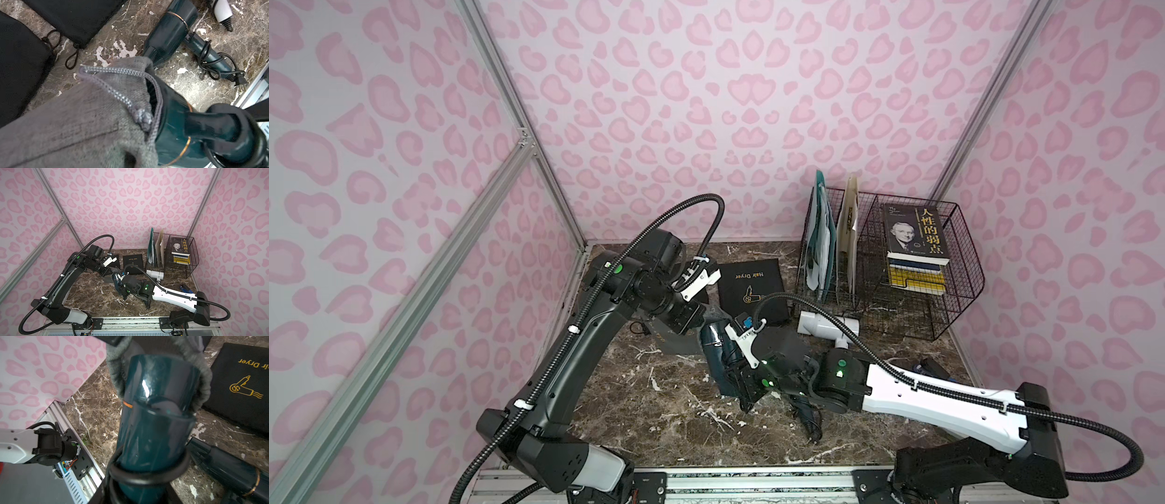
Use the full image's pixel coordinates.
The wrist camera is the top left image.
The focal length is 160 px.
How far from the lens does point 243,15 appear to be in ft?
1.376

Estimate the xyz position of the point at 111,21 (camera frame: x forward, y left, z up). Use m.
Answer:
(0.364, 0.051, 0.130)

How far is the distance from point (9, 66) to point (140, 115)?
0.335m

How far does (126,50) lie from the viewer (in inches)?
14.47

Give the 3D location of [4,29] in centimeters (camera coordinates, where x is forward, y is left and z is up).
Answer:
(31.8, 24.6, 9.8)

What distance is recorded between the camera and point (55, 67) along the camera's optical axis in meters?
0.344

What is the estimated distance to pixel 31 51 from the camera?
0.318 metres

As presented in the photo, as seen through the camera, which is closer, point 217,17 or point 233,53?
point 217,17

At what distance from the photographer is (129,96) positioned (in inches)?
3.62

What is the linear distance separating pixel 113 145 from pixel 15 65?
1.062 feet

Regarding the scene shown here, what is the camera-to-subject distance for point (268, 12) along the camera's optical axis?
432 mm

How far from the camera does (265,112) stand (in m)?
0.131

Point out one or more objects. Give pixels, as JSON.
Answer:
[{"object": "grey pouch", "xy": [38, 140]}, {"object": "dark teal hair dryer", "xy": [174, 125]}]

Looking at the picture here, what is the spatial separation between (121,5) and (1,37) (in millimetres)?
244

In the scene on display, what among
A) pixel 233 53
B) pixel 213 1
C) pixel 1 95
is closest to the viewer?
pixel 1 95

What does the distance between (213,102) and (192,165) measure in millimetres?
321

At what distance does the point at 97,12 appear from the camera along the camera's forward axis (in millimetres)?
351
